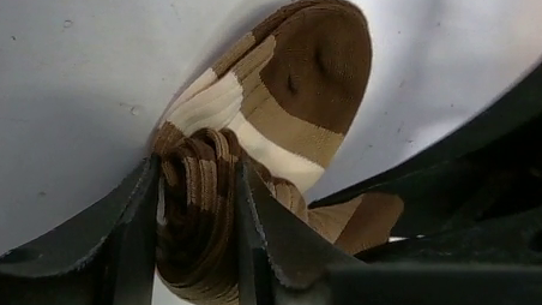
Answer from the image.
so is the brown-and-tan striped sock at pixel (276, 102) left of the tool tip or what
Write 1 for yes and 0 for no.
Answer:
0
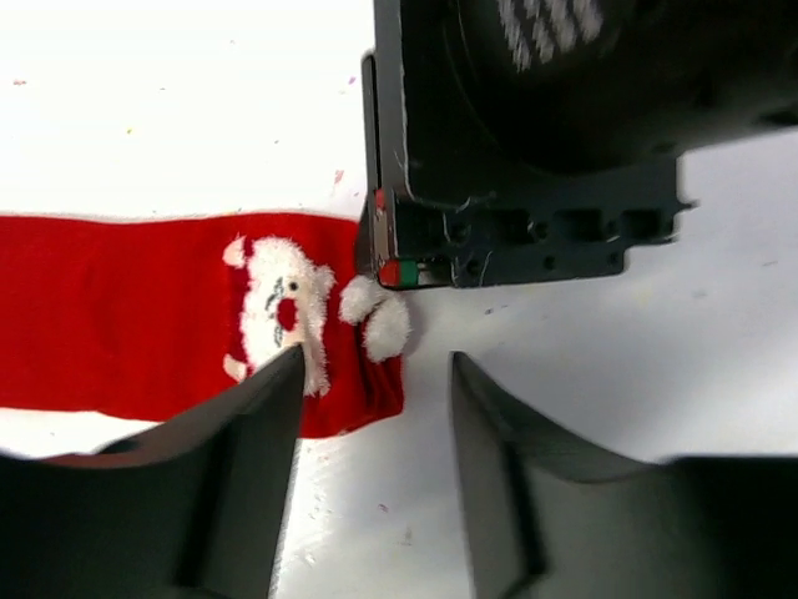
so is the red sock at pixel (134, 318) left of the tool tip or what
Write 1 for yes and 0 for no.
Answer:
1
